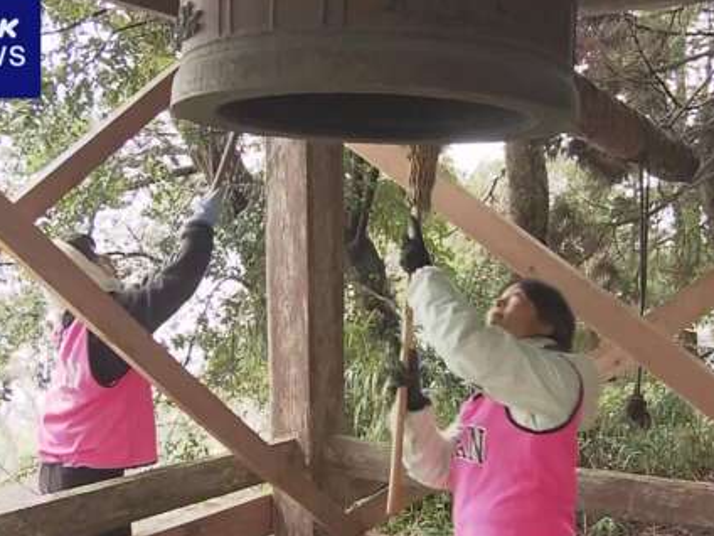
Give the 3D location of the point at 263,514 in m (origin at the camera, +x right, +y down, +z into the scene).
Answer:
(-0.34, 0.90, 3.39)

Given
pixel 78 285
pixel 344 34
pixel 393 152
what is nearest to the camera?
pixel 344 34

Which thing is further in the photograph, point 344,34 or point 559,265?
point 559,265

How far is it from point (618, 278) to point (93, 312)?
15.0ft

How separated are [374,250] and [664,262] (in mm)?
2824

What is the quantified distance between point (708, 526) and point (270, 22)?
84.3 inches

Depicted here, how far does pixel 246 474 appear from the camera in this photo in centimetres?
343

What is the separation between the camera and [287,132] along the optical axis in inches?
68.6

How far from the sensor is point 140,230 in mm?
5705

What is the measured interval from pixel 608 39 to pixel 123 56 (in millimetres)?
2900

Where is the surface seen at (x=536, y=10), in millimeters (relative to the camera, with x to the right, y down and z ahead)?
(275, -394, 1387)

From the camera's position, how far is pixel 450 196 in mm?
2982

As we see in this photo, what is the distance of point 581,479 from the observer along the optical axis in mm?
2985

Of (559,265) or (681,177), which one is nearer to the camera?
(559,265)

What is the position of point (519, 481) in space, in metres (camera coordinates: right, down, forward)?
(0.39, 0.51, 2.17)

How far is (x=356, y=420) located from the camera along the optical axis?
16.6 ft

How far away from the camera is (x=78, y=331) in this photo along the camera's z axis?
9.37ft

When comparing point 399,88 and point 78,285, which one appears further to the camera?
point 78,285

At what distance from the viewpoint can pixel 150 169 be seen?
5.59 metres

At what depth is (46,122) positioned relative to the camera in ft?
16.0

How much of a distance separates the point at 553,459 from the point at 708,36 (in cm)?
504

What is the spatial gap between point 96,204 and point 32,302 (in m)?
0.73

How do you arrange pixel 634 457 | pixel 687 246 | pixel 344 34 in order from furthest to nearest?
pixel 687 246
pixel 634 457
pixel 344 34
